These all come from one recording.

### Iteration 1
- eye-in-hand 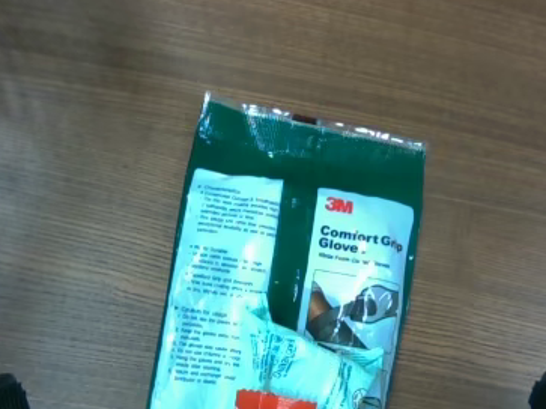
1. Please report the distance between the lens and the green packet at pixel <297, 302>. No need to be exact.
Approx. 26 cm
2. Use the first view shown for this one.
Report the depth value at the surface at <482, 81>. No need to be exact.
Approx. 32 cm

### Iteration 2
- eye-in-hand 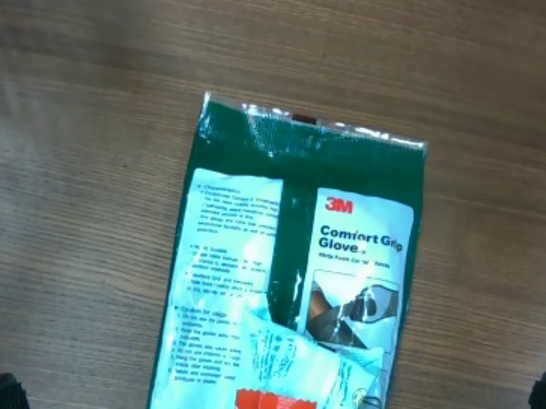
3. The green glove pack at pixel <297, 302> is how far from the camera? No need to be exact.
Approx. 26 cm

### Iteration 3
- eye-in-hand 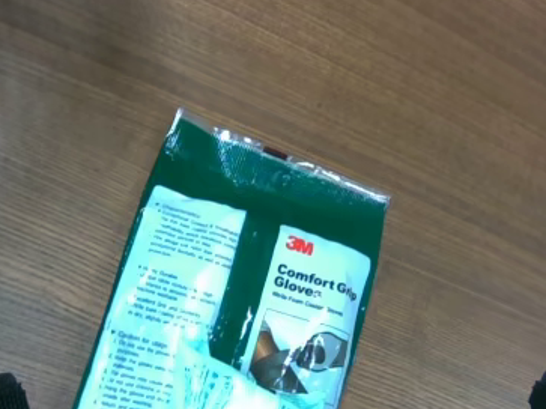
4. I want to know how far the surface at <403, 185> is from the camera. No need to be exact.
Approx. 31 cm
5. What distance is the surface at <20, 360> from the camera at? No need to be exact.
Approx. 23 cm

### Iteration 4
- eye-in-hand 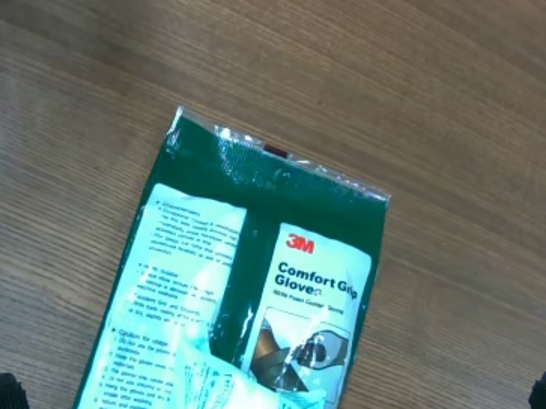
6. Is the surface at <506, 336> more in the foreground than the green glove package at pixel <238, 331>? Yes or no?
No
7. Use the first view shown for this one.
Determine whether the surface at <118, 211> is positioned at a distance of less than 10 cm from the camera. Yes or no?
No
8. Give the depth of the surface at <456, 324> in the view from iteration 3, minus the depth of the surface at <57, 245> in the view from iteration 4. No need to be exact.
5 cm
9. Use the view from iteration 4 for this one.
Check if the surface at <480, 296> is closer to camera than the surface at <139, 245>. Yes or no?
No
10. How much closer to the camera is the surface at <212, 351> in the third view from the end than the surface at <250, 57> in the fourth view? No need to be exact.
5 cm
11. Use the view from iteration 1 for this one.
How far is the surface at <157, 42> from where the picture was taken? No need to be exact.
Approx. 30 cm
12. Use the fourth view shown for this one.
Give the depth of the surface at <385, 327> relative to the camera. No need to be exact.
Approx. 28 cm
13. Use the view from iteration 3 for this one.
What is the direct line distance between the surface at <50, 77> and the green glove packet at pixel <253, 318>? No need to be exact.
Approx. 17 cm
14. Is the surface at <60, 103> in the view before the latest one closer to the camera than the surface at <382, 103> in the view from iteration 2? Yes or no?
Yes
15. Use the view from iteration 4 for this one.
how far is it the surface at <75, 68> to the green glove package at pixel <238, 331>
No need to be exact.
Approx. 17 cm
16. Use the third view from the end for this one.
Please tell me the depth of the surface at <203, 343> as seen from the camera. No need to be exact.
Approx. 25 cm
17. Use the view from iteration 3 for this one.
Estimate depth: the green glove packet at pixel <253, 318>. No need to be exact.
Approx. 25 cm
